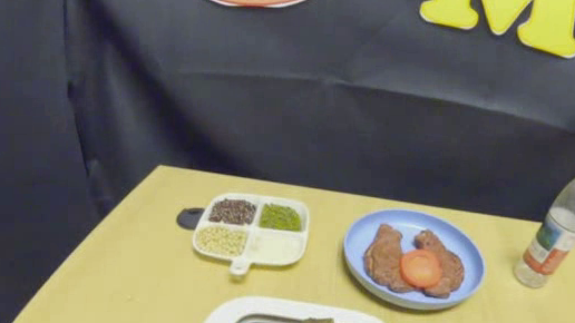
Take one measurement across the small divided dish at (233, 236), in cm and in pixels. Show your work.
Actual size ≈ 15.8 cm
Opposite edges: (195, 229), (307, 243)
Apparent size = √((307 − 195)² + (243 − 229)²) = 113 px
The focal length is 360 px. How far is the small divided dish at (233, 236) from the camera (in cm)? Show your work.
Distance = focal length × actual size / apparent size = 360 × 15.8 / 113 = 50.3 cm
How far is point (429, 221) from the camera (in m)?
0.56
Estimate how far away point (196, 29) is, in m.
0.58
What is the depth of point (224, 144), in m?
0.71
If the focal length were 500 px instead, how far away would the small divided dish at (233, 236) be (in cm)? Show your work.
Distance = focal length × actual size / apparent size = 500 × 15.8 / 113 = 69.9 cm
